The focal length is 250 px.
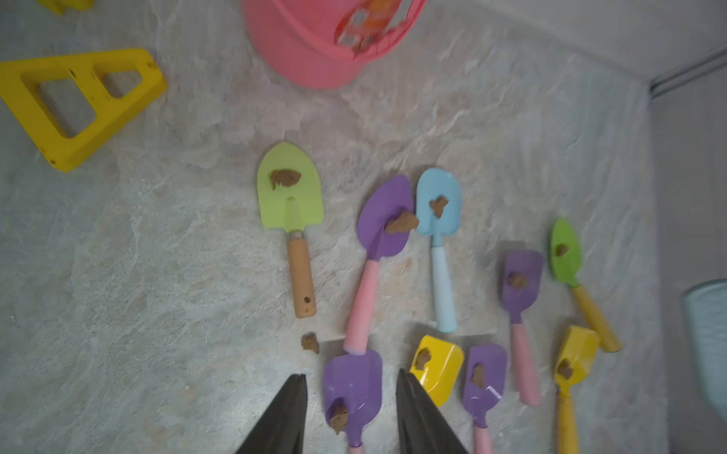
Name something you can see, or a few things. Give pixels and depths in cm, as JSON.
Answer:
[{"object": "purple trowel", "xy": [352, 387], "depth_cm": 29.3}]

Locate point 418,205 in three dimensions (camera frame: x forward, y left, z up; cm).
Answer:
(34.3, -8.8, 4.1)

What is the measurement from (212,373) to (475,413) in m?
0.334

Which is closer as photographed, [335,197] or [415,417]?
[415,417]

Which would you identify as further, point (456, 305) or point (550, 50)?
point (550, 50)

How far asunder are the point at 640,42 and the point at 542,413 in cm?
64.4

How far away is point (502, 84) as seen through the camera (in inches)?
16.34

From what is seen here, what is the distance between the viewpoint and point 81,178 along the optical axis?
0.244 m

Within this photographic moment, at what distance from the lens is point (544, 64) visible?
451 millimetres

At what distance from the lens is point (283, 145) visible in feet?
0.972

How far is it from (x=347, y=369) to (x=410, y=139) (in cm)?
28.9

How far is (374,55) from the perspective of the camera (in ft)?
0.838

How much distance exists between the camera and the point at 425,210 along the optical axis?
348 mm

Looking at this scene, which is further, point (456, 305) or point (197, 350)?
point (456, 305)

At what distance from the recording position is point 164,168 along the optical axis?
264mm

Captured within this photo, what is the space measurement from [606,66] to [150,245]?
0.826m

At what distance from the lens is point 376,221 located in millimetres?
326

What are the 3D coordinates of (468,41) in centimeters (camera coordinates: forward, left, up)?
(40.1, -18.1, 29.2)
